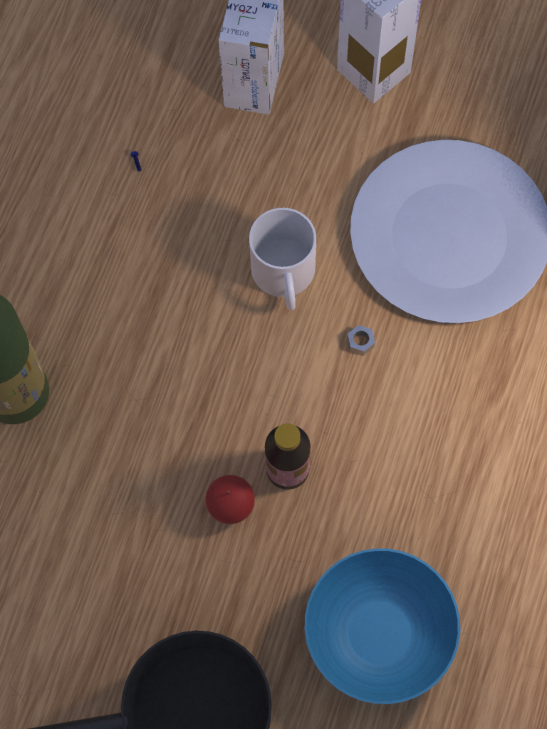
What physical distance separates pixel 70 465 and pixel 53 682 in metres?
0.269

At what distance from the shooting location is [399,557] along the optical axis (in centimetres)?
178.8

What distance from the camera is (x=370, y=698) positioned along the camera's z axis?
5.689 ft

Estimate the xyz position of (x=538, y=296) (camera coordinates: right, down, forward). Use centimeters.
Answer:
(34.4, -8.9, 195.1)

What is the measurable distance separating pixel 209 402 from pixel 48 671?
0.388 m

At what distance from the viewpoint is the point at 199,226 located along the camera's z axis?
6.528 feet

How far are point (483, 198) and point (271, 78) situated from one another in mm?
324

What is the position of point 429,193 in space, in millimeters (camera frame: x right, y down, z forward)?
(207, -228, 1998)

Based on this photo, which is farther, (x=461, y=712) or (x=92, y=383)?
(x=92, y=383)

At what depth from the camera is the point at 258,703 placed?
5.828 ft

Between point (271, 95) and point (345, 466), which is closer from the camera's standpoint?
point (345, 466)

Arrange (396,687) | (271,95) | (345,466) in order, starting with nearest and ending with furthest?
(396,687), (345,466), (271,95)

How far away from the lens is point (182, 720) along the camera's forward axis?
1.771 meters

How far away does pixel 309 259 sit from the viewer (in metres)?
1.880

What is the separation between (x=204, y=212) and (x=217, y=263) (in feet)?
0.249

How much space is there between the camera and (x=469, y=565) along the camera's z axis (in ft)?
6.014

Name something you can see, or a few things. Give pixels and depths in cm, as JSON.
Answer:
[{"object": "box", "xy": [251, 53], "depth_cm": 190.4}, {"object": "bottle", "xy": [287, 456], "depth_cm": 176.1}]

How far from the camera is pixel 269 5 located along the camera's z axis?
190.4cm
